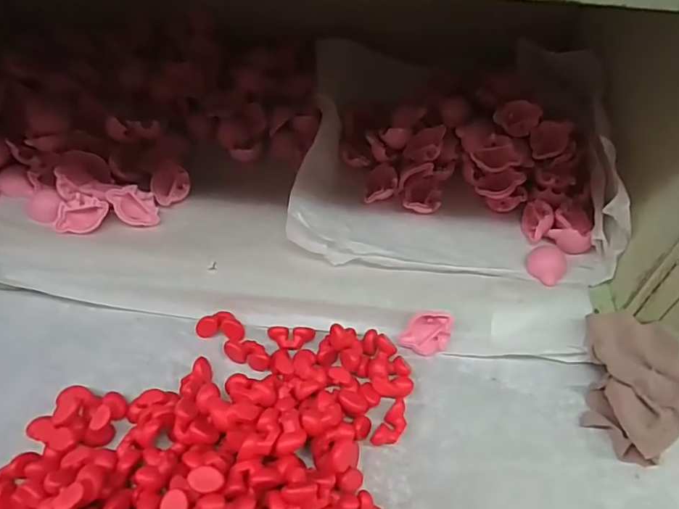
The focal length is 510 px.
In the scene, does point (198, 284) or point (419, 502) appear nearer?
point (419, 502)

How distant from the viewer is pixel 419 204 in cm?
39.6

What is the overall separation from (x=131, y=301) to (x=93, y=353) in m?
0.04

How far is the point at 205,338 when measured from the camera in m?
0.35

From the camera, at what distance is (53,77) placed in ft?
1.40

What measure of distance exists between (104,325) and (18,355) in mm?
52

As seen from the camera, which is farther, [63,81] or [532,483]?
[63,81]

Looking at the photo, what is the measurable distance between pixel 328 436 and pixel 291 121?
0.903 ft

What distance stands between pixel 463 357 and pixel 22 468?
0.872 ft

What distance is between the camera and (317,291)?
0.36 m

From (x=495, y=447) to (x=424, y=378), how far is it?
6.0cm

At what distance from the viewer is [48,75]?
1.402 feet

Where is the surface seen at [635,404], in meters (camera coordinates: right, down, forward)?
(0.180, 0.091, 0.301)

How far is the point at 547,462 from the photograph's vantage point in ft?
0.98

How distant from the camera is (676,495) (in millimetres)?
292

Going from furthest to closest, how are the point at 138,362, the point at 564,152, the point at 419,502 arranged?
the point at 564,152 → the point at 138,362 → the point at 419,502

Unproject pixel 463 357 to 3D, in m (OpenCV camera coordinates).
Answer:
(0.085, 0.070, 0.346)

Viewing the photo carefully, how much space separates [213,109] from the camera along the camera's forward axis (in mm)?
445

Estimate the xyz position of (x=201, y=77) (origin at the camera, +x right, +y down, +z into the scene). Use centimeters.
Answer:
(-12.2, -15.7, 46.5)

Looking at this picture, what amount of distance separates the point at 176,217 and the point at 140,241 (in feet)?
0.11

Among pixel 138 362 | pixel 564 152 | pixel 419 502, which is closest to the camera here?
pixel 419 502

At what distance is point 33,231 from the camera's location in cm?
38.3

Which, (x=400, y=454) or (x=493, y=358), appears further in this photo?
(x=493, y=358)
